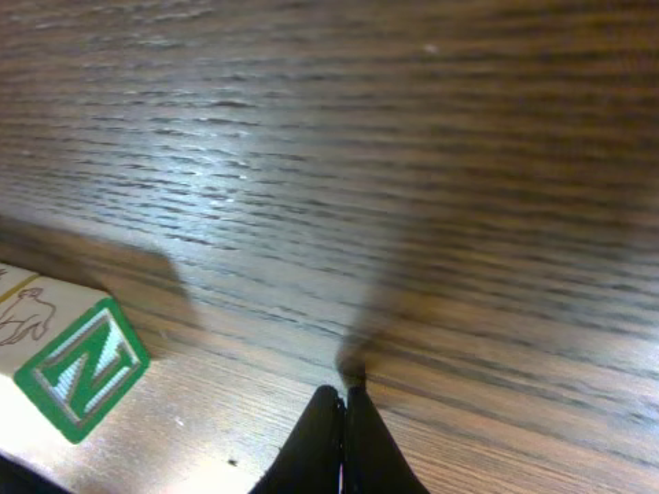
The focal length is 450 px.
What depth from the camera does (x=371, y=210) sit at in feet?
0.213

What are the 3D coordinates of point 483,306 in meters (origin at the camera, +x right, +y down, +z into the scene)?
(0.023, 0.009, 0.065)

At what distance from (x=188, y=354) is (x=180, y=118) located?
71 millimetres

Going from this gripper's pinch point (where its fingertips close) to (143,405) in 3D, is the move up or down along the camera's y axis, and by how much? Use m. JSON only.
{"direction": "down", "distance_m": 0.024}

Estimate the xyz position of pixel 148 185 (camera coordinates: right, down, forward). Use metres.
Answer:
(-0.034, -0.012, 0.085)

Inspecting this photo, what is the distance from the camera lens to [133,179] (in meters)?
0.086

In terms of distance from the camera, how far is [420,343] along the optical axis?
0.250 feet

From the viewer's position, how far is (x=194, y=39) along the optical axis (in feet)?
0.200

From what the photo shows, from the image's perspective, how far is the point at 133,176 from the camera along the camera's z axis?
0.278 ft

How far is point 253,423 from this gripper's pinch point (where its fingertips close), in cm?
4.5

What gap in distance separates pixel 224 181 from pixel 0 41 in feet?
0.159

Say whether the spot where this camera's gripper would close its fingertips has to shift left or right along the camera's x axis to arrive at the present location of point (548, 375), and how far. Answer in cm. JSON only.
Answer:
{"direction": "right", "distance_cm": 3.2}

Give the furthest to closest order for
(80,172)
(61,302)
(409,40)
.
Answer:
(61,302) → (80,172) → (409,40)

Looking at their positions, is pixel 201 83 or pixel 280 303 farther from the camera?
pixel 280 303

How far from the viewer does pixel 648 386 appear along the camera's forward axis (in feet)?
0.198

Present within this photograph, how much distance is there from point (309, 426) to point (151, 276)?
54mm

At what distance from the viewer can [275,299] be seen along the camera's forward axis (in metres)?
0.088

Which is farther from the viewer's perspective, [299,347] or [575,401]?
[299,347]

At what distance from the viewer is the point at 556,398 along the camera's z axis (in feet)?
0.228

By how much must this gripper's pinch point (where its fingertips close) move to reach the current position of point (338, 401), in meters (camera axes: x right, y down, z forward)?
(0.000, -0.004, -0.008)

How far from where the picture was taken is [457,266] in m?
0.063

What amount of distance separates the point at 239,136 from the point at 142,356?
0.090 metres

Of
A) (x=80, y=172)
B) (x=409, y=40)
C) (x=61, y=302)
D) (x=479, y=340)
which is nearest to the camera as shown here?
(x=409, y=40)

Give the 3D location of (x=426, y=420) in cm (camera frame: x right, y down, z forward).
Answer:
(2.0, 3.5, 8.9)

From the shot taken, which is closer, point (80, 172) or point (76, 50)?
point (76, 50)

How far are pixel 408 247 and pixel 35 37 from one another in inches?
2.79
